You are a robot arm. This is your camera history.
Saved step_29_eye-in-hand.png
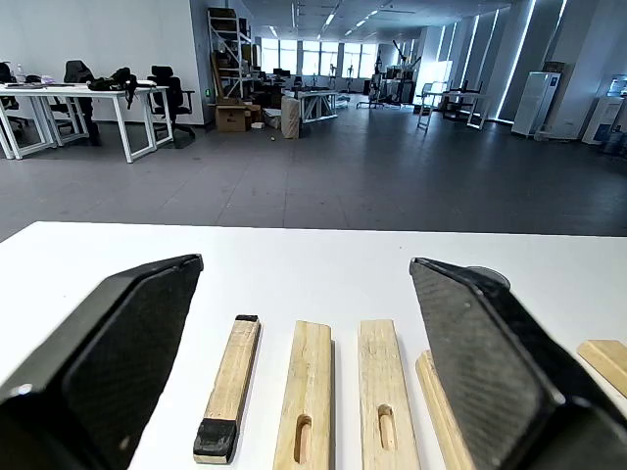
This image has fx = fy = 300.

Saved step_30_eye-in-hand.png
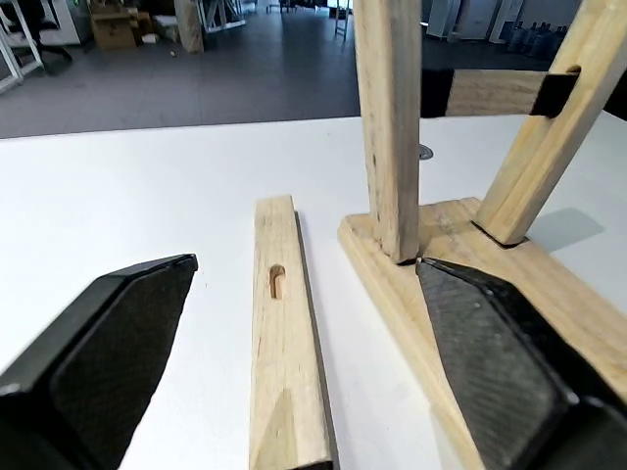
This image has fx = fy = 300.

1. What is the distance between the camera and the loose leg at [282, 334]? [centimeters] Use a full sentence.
The distance from the camera to the loose leg at [282, 334] is 16.4 cm.
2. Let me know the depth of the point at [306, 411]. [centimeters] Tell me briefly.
The depth of the point at [306, 411] is 13.5 cm.
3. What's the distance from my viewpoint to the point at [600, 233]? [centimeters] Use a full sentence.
The z-distance from the camera to the point at [600, 233] is 29.3 cm.
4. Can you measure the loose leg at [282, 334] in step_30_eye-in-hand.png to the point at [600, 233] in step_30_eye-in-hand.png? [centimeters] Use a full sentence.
In the real scene, the loose leg at [282, 334] in step_30_eye-in-hand.png and the point at [600, 233] in step_30_eye-in-hand.png are separated by 33.4 cm, point to point.
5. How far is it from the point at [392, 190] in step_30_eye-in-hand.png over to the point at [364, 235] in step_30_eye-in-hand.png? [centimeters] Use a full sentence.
The estimated distance from the point at [364, 235] in step_30_eye-in-hand.png to the point at [392, 190] in step_30_eye-in-hand.png is 6.0 cm.
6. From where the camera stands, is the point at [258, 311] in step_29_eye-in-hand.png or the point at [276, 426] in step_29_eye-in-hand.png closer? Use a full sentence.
Depth-wise, of the point at [258, 311] in step_29_eye-in-hand.png and the point at [276, 426] in step_29_eye-in-hand.png, the nearer is the point at [276, 426] in step_29_eye-in-hand.png.
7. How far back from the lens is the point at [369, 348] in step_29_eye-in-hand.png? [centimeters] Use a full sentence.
The picture puts the point at [369, 348] in step_29_eye-in-hand.png at a depth of 26.5 cm.
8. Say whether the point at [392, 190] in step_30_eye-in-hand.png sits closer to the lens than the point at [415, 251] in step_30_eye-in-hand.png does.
yep
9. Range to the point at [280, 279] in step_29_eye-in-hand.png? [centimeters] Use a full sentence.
The estimated depth of the point at [280, 279] in step_29_eye-in-hand.png from the camera is 37.9 cm.
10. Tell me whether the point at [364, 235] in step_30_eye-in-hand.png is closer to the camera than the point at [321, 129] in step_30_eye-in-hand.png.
yep
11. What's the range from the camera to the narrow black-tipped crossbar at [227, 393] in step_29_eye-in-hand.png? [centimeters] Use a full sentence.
The narrow black-tipped crossbar at [227, 393] in step_29_eye-in-hand.png appears at a camera distance of 23.0 cm.
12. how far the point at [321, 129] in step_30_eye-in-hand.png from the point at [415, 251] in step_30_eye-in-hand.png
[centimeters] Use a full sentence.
In the real scene, the point at [321, 129] in step_30_eye-in-hand.png and the point at [415, 251] in step_30_eye-in-hand.png are separated by 30.0 cm, point to point.
